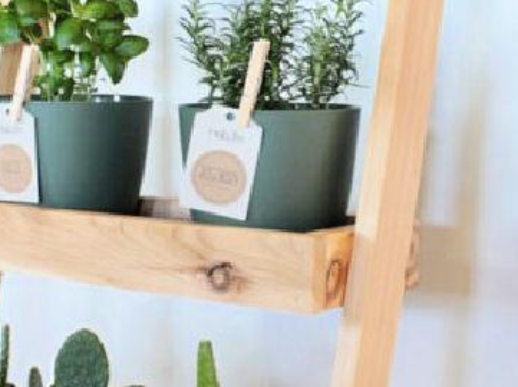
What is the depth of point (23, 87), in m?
1.55
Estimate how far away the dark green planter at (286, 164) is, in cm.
144.4
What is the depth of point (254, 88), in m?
1.42
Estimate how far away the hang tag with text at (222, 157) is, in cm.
143.5
